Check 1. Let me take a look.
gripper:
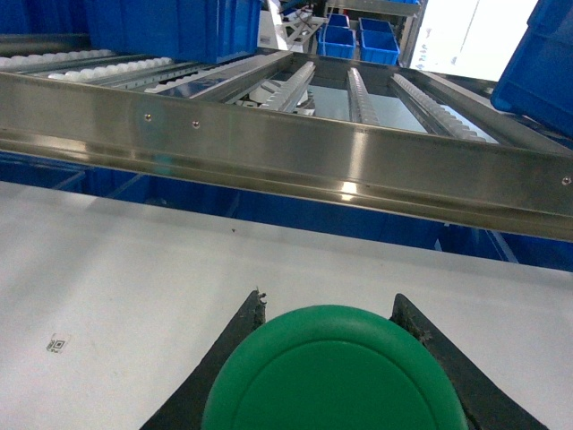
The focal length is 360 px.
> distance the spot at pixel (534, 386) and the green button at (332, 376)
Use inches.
16.0 inches
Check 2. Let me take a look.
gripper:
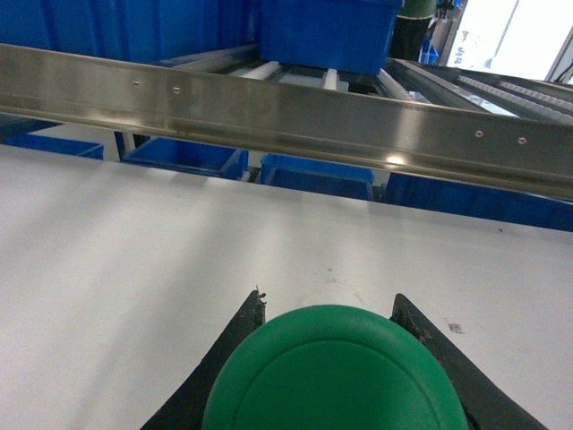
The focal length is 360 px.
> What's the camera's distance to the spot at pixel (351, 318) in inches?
2.6 inches
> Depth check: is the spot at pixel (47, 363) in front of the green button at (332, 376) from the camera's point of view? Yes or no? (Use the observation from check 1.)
no
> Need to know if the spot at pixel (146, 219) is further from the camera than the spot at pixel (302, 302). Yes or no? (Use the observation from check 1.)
yes
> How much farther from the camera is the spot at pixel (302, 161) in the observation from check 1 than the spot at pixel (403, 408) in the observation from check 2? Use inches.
13.3 inches
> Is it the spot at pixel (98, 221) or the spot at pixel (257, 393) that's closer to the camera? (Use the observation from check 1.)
the spot at pixel (257, 393)
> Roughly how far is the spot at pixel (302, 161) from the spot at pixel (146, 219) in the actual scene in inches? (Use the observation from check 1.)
9.3 inches
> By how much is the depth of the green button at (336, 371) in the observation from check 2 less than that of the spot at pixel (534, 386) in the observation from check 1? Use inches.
11.8 inches
